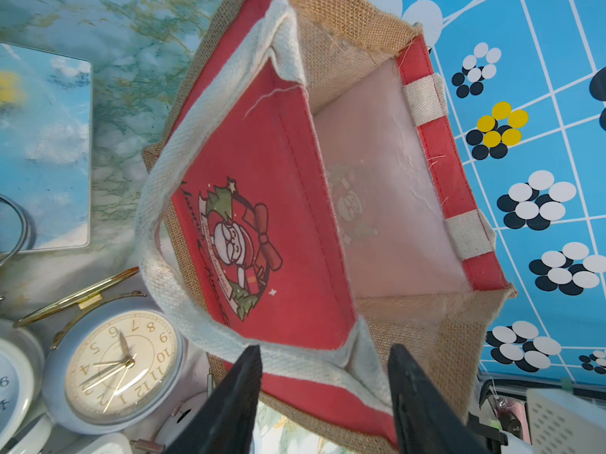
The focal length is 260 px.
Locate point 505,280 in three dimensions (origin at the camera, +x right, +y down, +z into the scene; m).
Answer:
(0.183, 0.045, 0.226)

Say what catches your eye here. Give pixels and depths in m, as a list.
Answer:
- bag (278, 155): 0.139 m
- white handle (177, 290): 0.157 m
- round cream-faced clock (117, 367): 0.202 m

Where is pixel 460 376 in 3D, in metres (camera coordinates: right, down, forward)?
(0.096, 0.085, 0.157)

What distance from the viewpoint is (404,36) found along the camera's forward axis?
21.3cm

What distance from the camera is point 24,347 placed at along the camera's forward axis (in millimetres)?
178

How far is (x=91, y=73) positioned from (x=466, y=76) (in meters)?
0.532

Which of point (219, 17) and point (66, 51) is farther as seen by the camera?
point (66, 51)

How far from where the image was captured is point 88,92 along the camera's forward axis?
23.7cm

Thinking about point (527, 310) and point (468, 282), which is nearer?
point (468, 282)

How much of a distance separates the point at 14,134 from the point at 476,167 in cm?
62.6

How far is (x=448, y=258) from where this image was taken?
258 mm

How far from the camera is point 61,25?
10.18 inches

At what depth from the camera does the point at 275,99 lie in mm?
125

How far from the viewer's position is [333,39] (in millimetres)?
172

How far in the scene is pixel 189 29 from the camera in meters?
0.349

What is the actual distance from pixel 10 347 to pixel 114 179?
146 mm

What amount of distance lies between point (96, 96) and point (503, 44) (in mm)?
564

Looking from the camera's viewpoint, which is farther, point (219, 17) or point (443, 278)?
point (443, 278)
